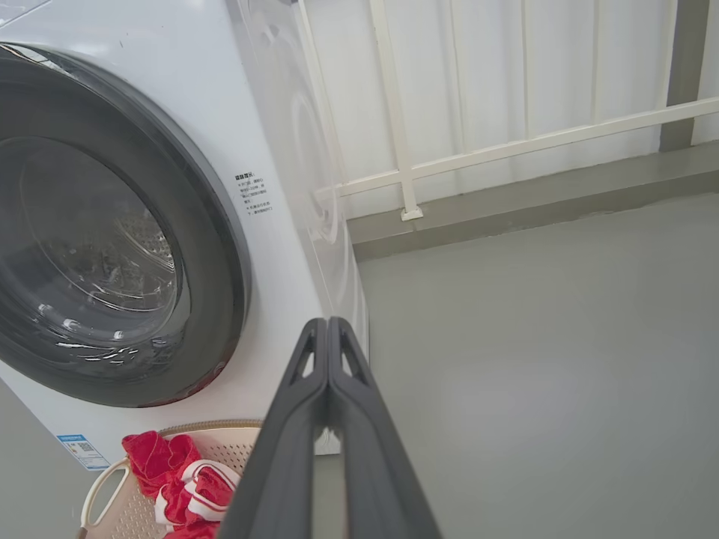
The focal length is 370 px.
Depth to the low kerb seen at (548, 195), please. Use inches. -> 49.1 in.
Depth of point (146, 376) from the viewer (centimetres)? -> 49.2 cm.
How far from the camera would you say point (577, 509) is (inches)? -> 18.8 in.
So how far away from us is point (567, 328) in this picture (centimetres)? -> 80.6 cm.
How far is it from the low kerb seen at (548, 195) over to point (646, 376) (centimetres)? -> 73.0 cm.
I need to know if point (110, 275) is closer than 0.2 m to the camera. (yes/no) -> No.
